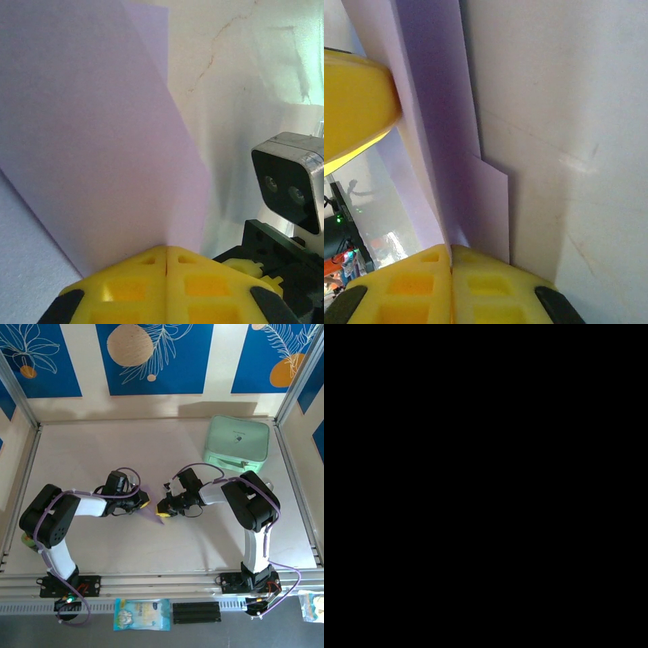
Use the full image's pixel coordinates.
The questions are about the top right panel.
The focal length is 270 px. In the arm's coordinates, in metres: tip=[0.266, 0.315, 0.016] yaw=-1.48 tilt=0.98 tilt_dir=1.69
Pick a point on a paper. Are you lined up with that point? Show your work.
Paper: pixel (437, 100)
Going straight down, the gripper lands at: (469, 247)
Offset right in the image ≈ -0.011 m
Offset up in the image ≈ 0.053 m
Image right, in the arm's axes = (cos(yaw), sin(yaw)) = (cos(-1.48), sin(-1.48)) = (0.091, -0.996)
Image up, in the arm's axes = (-sin(yaw), cos(yaw)) = (0.996, 0.091)
Move = offset right × image right + offset up × image up = -0.011 × (0.091, -0.996) + 0.053 × (0.996, 0.091) = (0.052, 0.016) m
Goal = tip + move = (0.266, 0.315) + (0.052, 0.016) = (0.318, 0.331) m
Distance to move = √(0.052² + 0.016²) = 0.054 m
Lined up (within 0.02 m)? 0.054 ≥ 0.02, so no
